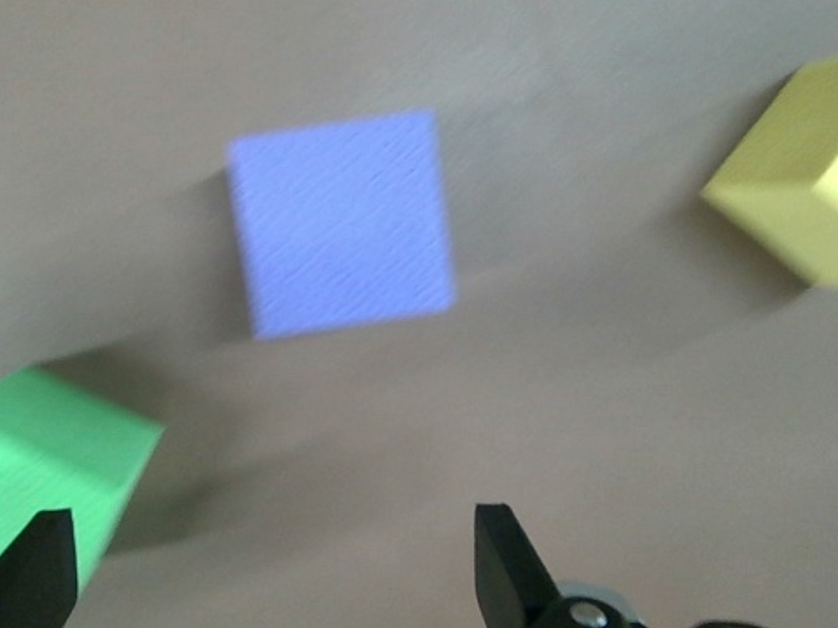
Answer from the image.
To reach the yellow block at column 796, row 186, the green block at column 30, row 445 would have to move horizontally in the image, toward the right.
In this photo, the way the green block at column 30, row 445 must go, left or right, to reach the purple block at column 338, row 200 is right.
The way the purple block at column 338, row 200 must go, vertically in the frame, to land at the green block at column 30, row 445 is down.
